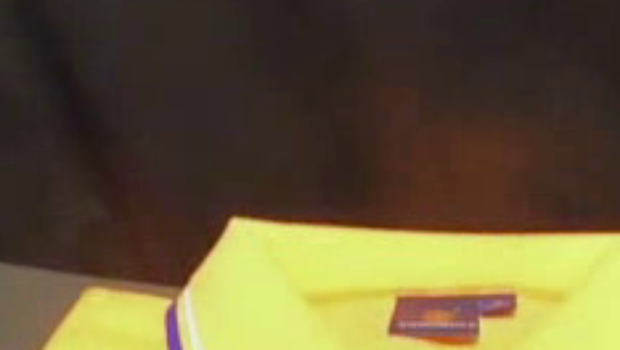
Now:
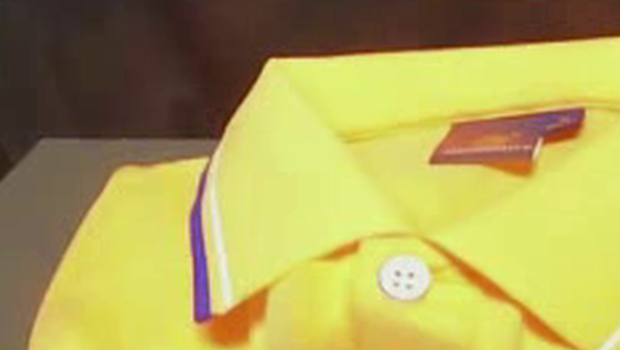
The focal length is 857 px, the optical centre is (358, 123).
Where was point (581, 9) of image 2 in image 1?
[490, 173]
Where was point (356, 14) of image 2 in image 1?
[271, 159]
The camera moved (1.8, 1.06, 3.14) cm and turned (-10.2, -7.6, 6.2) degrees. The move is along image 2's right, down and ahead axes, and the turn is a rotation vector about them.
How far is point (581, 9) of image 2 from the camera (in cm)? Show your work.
In image 1: (490, 173)
Lens distortion: too large to triangulate
Depth ≈ 67.1 cm
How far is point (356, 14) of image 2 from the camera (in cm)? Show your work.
In image 1: (271, 159)
Lens distortion: too large to triangulate
Depth ≈ 72.3 cm
